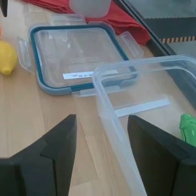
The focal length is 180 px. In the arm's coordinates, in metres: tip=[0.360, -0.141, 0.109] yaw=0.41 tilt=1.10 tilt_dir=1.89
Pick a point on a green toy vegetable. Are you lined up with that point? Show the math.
Green toy vegetable: pixel (194, 132)
Spot straight below the gripper: (76, 183)
Offset right in the image: about 0.144 m
Offset up in the image: about 0.056 m
Image right, in the arm's axes = (cos(yaw), sin(yaw)) = (cos(0.41), sin(0.41)) = (0.917, 0.399)
Image up, in the arm's axes = (-sin(yaw), cos(yaw)) = (-0.399, 0.917)
Move = offset right * image right + offset up * image up = 0.144 * (0.917, 0.399) + 0.056 * (-0.399, 0.917) = (0.110, 0.109) m
Goal = tip + move = (0.360, -0.141) + (0.110, 0.109) = (0.470, -0.032) m
Distance to move = sqrt(0.110^2 + 0.109^2) = 0.155 m
Lined up (within 0.02 m)? 0.155 >= 0.02, so no
